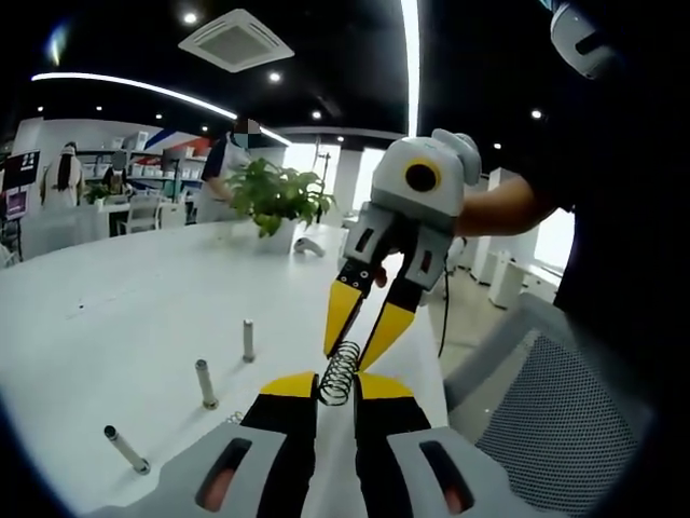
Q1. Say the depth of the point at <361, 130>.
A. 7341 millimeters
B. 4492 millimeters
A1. B.

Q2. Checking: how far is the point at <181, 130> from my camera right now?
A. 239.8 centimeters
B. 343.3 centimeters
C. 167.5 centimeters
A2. B.

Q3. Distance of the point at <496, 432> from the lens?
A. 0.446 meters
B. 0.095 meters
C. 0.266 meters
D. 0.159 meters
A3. D.

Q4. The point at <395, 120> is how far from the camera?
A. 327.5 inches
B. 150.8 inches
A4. B.

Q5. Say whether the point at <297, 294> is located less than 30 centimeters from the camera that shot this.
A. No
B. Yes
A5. A.

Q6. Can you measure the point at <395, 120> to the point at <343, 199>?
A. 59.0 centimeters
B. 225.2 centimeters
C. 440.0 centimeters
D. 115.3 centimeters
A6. B.

